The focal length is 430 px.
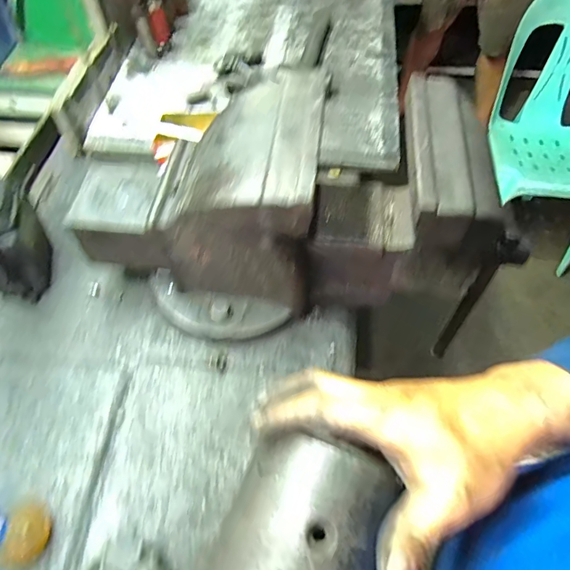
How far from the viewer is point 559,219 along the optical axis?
1831 millimetres

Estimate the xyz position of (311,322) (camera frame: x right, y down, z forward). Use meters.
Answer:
(0.038, 0.052, 0.603)

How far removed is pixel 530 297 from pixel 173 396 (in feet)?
4.962

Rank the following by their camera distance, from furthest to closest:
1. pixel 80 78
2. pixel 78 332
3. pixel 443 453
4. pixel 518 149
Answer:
pixel 518 149 > pixel 80 78 > pixel 78 332 > pixel 443 453

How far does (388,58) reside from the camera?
902 millimetres

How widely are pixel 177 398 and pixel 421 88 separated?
18.55 inches

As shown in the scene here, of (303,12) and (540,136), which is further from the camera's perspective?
(540,136)

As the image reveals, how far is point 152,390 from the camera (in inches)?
22.47

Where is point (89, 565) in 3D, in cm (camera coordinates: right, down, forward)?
(-20.4, 29.2, 44.9)

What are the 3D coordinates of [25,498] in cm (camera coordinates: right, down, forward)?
(-29.3, 24.2, 48.7)

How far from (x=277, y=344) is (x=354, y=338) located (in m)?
0.109

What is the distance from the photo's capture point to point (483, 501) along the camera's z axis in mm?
238

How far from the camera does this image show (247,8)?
3.430 feet

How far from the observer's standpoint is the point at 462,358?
1.493 metres

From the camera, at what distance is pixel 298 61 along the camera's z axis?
0.892 meters

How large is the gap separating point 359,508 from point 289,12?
1.110 meters

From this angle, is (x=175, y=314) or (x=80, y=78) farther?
(x=80, y=78)

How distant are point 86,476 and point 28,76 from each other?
0.980 meters

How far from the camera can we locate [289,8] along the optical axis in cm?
103.8

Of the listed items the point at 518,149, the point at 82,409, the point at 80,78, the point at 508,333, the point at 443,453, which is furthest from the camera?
the point at 508,333

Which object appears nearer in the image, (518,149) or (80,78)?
(80,78)

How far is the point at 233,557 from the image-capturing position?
254mm

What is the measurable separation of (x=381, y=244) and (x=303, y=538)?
33.5cm
